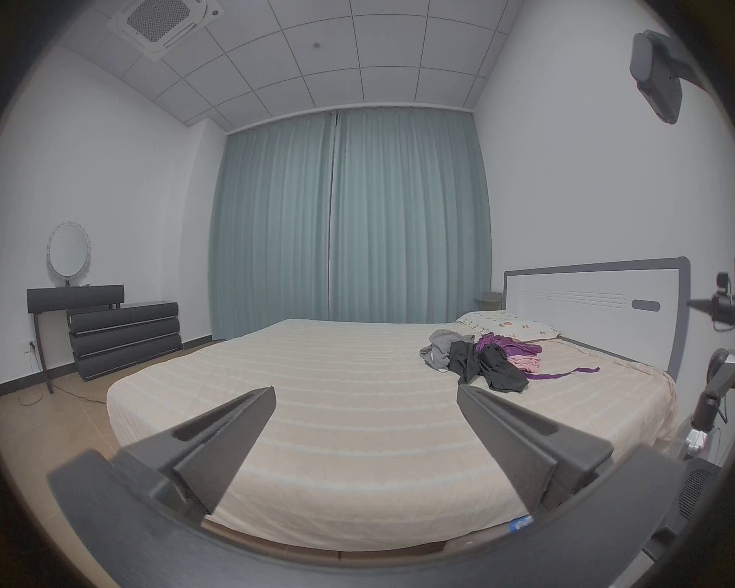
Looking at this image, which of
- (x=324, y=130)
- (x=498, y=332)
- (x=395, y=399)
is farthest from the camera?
(x=324, y=130)

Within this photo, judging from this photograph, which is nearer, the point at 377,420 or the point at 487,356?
the point at 377,420

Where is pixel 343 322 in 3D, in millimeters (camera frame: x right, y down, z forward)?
(-201, 244, 1653)

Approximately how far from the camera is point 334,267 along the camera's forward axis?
77.61 inches

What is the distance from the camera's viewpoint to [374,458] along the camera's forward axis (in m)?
0.310

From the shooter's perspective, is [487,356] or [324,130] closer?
[487,356]

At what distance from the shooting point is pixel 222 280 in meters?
2.095

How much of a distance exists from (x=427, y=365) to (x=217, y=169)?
3244mm

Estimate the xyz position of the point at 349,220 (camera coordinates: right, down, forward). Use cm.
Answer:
(-18.0, -74.2, 193.5)

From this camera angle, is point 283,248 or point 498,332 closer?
point 498,332

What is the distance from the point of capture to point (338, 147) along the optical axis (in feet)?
6.240

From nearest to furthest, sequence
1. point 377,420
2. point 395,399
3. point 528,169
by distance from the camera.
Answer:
1. point 377,420
2. point 395,399
3. point 528,169

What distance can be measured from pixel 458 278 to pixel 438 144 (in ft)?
5.001

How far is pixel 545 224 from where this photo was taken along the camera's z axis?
3.408ft

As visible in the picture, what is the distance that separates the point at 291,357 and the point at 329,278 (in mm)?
1248

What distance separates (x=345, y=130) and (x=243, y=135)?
1.487m

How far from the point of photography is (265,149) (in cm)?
197.8

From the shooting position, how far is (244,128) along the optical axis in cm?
195.5

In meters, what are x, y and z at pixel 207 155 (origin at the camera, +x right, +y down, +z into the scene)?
(-2.057, -1.786, 1.778)

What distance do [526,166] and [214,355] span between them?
235.4 centimetres

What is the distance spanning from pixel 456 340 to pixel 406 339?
381 millimetres

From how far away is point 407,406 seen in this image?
1.600ft

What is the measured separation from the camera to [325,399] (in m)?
0.518
